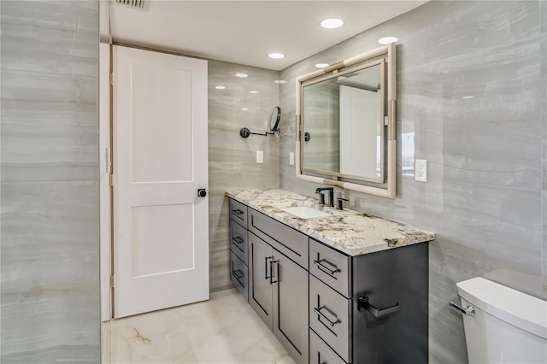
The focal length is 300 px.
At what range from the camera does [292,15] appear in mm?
1882

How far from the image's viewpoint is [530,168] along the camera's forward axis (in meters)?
1.24

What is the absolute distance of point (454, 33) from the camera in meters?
1.51

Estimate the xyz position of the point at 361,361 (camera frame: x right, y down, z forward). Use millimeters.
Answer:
(410, 833, 1410)

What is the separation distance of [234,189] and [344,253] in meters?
1.72

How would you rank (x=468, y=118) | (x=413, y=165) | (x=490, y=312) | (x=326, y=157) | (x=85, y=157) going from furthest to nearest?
1. (x=326, y=157)
2. (x=413, y=165)
3. (x=468, y=118)
4. (x=490, y=312)
5. (x=85, y=157)

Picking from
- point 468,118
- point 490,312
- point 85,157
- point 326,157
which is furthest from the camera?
point 326,157

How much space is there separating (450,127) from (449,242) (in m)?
0.58

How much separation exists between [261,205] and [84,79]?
1.73 metres

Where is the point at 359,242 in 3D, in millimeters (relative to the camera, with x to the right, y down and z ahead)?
(401, 281, 1421)

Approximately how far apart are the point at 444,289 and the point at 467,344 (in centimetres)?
28

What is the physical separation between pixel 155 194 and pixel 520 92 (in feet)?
7.88

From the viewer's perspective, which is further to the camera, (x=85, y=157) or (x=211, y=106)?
(x=211, y=106)

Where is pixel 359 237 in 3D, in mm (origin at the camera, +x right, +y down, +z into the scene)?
(420, 274, 1488)

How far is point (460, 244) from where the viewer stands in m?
1.51

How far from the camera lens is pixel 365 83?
204 cm

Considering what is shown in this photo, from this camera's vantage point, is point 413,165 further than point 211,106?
No

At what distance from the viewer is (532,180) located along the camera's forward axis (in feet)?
4.06

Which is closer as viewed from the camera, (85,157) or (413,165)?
(85,157)

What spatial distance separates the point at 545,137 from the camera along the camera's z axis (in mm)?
1191

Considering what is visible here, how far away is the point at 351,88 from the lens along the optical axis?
2.18m

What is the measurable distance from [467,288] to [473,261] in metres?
0.18

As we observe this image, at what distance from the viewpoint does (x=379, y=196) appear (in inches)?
77.0
